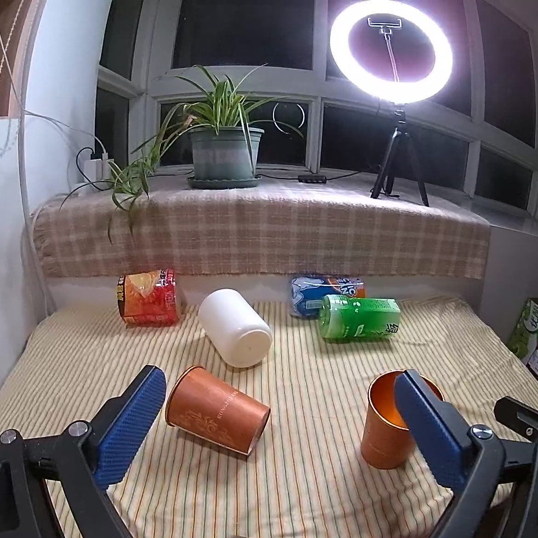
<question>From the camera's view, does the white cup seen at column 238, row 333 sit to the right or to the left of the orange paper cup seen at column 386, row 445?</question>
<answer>Left.</answer>
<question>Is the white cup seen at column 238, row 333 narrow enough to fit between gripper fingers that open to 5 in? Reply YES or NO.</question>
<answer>YES.</answer>
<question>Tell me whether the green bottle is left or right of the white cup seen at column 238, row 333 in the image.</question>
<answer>Right.</answer>
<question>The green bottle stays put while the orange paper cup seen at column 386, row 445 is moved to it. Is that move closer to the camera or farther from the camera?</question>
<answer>Farther.</answer>
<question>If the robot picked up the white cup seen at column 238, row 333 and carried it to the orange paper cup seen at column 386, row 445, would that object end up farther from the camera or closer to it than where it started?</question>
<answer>Closer.</answer>
